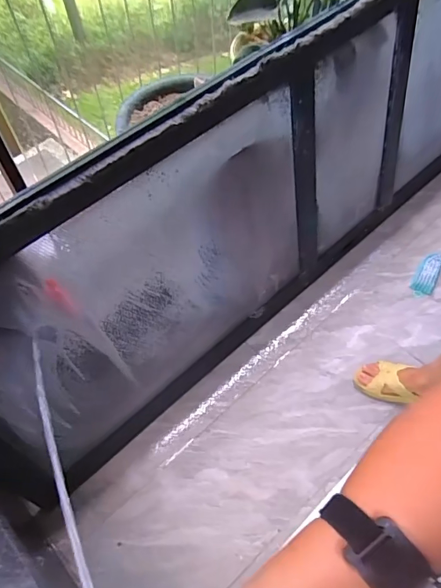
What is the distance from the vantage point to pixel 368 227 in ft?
4.516

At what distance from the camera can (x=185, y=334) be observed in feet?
3.314

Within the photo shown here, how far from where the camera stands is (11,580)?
0.648m

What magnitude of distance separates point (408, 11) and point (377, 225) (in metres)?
0.558

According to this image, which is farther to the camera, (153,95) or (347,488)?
(153,95)

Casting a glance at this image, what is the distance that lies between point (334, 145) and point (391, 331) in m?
0.510

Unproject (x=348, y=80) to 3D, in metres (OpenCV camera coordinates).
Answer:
(0.285, -0.469, 1.032)

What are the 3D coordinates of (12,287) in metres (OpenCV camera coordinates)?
(-0.335, -0.007, 0.682)

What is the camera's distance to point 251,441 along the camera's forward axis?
1.042 meters

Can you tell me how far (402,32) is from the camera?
1.045m

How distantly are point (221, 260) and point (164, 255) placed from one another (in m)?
0.169

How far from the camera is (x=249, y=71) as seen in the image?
0.795 m

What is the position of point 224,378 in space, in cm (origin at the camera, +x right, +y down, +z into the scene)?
(1.1, 23.8, 115.7)

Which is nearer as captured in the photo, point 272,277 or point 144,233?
point 144,233

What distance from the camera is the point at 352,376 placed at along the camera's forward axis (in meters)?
1.135

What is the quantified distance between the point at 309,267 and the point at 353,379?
0.346 metres

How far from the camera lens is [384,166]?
4.246 ft

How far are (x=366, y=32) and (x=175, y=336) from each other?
75.8 centimetres

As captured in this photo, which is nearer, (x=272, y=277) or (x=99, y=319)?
(x=99, y=319)

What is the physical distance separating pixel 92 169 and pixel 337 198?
75.9 centimetres

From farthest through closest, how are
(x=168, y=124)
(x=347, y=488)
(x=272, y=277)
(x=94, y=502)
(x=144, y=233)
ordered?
1. (x=272, y=277)
2. (x=94, y=502)
3. (x=144, y=233)
4. (x=168, y=124)
5. (x=347, y=488)

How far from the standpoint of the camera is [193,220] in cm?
87.4

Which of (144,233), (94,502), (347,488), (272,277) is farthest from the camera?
(272,277)
